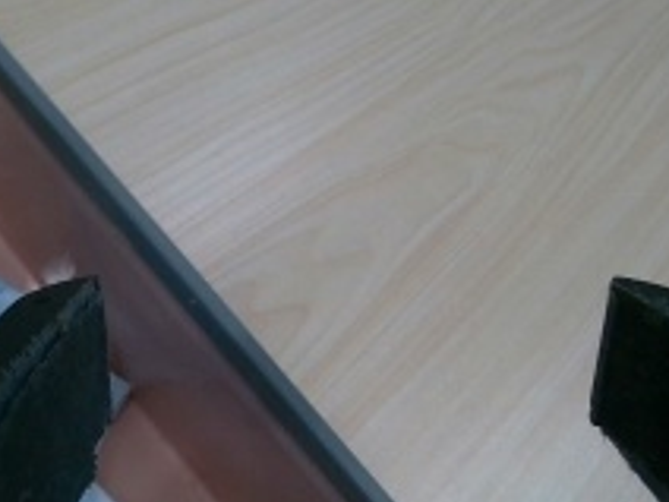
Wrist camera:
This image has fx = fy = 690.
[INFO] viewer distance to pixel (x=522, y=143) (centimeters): 36.2
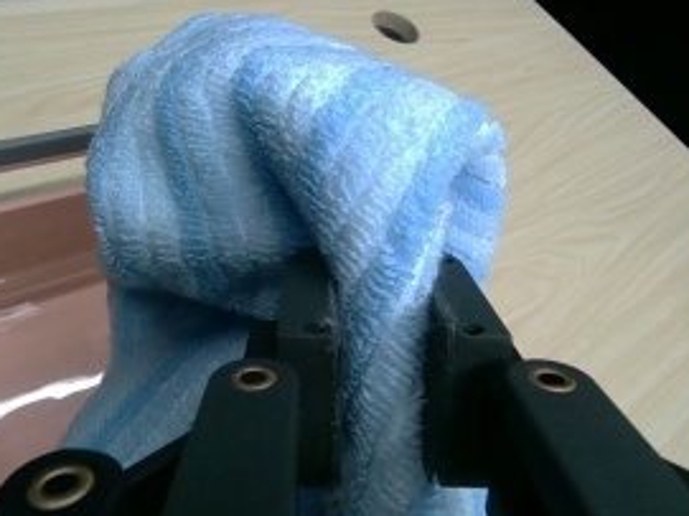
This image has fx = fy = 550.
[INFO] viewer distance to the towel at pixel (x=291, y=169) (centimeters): 9.4
